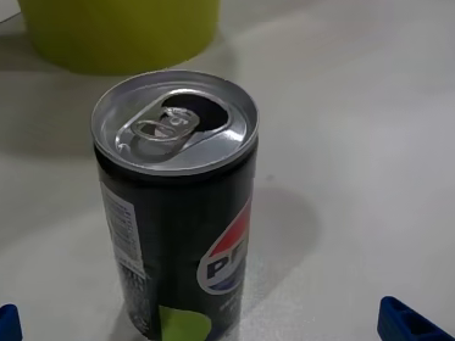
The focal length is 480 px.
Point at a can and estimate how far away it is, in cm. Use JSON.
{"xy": [176, 173], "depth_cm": 13.2}
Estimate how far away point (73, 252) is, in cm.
24.0
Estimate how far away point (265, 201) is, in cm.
26.6
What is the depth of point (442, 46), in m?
0.392
